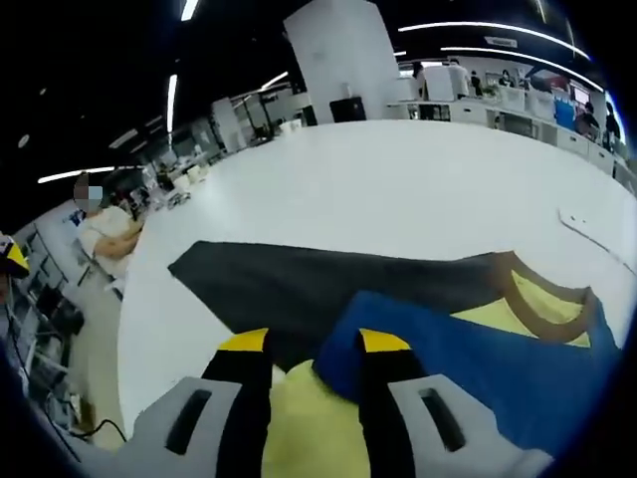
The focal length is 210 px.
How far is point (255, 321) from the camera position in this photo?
0.186 metres

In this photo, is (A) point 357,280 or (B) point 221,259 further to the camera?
(B) point 221,259

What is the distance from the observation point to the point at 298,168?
53.4 centimetres

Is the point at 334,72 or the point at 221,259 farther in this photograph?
the point at 334,72

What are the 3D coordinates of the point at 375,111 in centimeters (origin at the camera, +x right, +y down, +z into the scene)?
(76.5, -160.7, 220.5)

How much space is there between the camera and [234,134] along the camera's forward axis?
528.2 cm

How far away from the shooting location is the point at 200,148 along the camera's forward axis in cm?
484.4

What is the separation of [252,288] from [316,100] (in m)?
3.203

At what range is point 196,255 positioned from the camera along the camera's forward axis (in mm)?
323

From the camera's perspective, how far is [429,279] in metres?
0.162

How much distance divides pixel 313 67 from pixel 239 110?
12.447 ft

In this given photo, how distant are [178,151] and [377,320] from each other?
20.452ft

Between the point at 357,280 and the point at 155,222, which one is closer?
the point at 357,280

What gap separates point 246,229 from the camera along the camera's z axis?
342mm

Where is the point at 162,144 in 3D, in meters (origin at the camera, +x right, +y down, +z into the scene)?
(-4.081, -2.544, 4.153)

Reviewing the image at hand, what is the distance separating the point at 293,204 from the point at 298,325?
0.237m

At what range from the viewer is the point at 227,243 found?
0.323 metres
